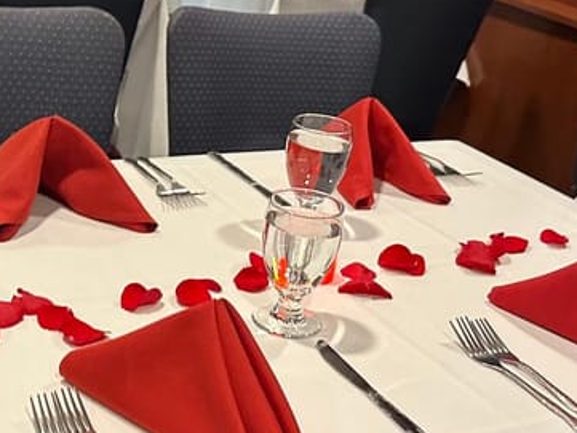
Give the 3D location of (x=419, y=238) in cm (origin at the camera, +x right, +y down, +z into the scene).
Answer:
(17, 3, 138)

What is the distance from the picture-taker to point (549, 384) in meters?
1.07

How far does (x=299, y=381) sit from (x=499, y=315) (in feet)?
1.04

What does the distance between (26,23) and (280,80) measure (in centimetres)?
48

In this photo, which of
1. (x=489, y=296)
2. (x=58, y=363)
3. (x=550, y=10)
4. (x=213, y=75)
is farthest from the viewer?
(x=550, y=10)

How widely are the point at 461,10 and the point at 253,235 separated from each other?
162 centimetres

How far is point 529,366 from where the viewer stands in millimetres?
1099

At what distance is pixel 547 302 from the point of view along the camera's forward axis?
1.19 metres

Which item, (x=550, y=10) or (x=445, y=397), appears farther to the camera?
(x=550, y=10)

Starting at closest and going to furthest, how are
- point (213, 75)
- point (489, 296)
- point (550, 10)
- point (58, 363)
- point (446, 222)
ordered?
point (58, 363)
point (489, 296)
point (446, 222)
point (213, 75)
point (550, 10)

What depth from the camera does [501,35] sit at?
11.4ft

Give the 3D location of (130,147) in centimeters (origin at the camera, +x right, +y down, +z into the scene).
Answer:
(-40, -17, 260)

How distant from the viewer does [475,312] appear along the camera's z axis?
1.21 metres

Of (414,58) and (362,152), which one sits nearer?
(362,152)

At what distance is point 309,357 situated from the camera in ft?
3.39

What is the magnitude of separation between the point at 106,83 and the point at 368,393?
2.84 ft

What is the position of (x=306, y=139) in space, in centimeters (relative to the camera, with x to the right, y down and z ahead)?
(2, -10, 137)

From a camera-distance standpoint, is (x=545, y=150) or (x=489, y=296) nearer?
(x=489, y=296)

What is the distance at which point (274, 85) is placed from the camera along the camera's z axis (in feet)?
6.10

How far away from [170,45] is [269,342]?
2.76 ft

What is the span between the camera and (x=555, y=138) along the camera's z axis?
3.33 m

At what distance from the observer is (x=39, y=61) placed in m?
1.60

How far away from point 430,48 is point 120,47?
126cm
